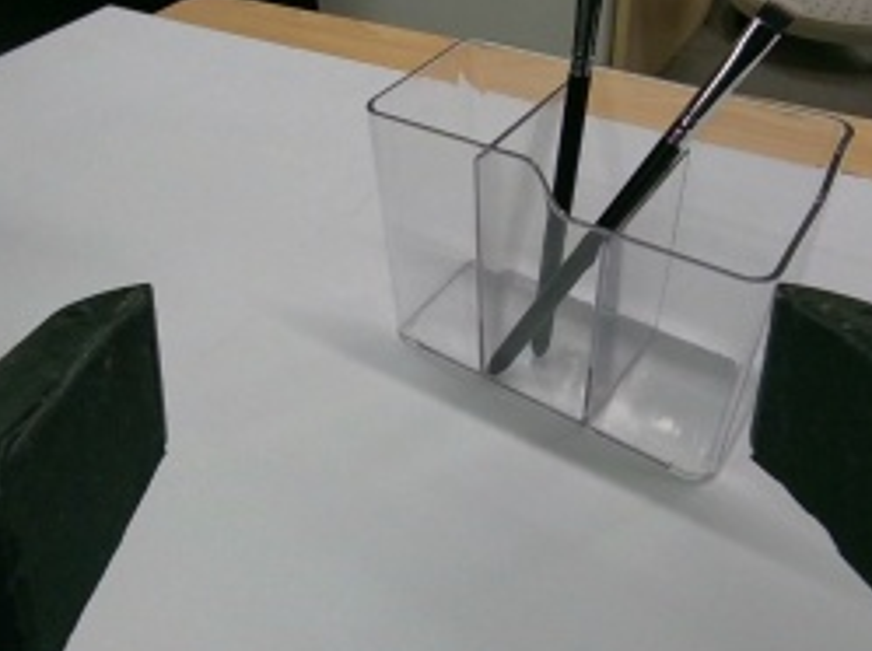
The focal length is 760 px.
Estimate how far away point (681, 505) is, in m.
0.23
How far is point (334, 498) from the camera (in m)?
0.25
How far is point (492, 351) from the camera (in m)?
0.27
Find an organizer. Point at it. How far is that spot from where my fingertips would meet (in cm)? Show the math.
Where the fingertips would meet: pixel (450, 334), depth ~ 11.2 cm
Organizer: pixel (642, 372), depth ~ 22.5 cm
Forward = object depth - fingertip depth = 22.5 - 11.2 = 11.3 cm
Right of the fingertips ~ 6.6 cm
Down from the fingertips ~ 2.0 cm
Total distance = sqrt(forward**2 + right**2 + down**2) = sqrt(11.3**2 + 6.6**2 + 2.0**2) = 13.2 cm
